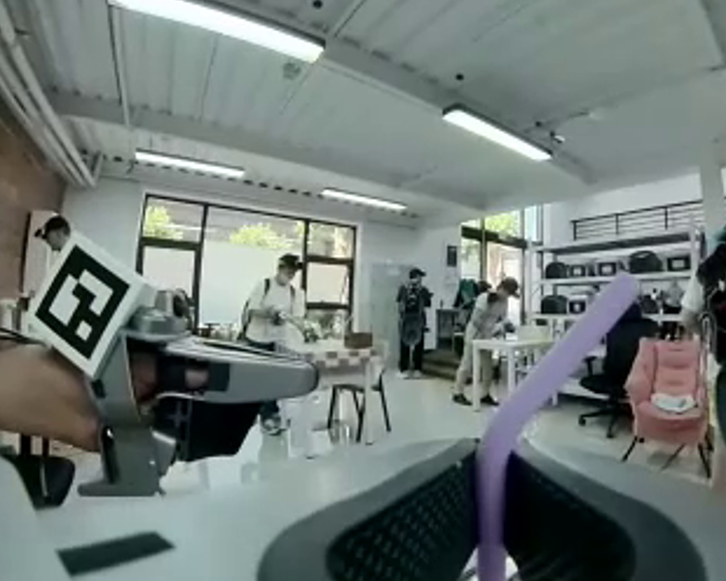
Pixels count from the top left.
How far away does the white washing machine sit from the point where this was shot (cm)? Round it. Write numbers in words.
No white washing machine in view
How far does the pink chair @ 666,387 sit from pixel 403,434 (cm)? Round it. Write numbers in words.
Two hundred eighteen centimetres
